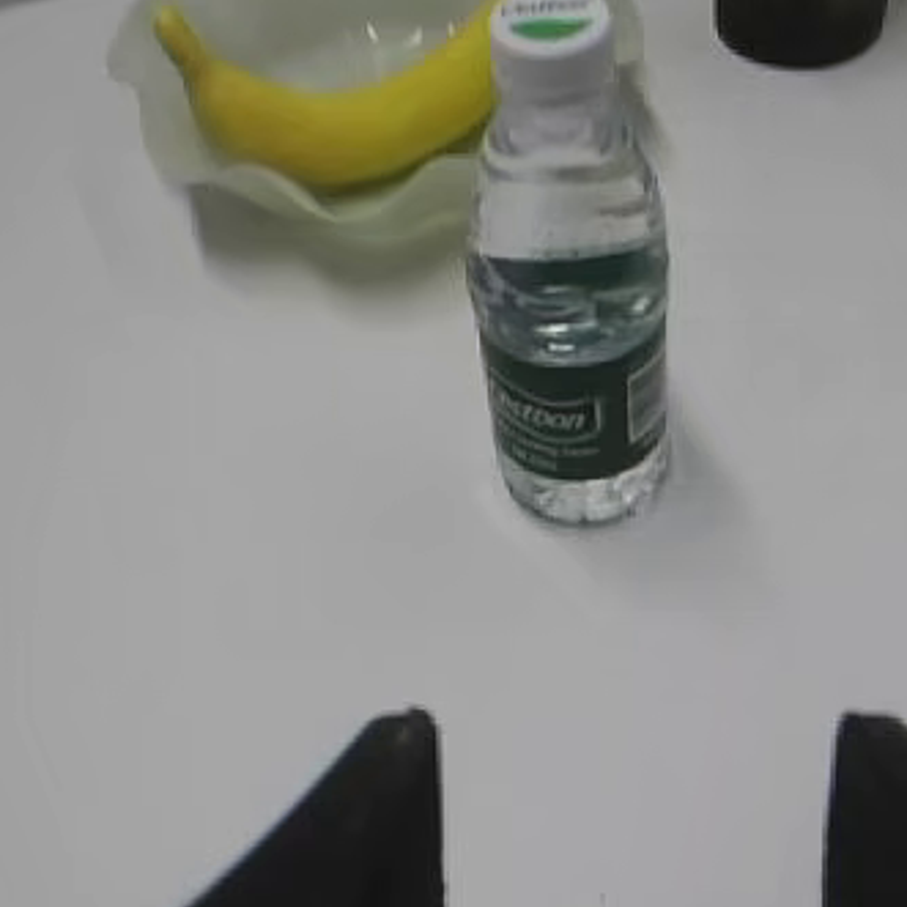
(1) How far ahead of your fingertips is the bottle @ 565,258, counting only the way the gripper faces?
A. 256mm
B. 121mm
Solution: A
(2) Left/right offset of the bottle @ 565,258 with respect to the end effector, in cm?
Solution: 1.4cm left.
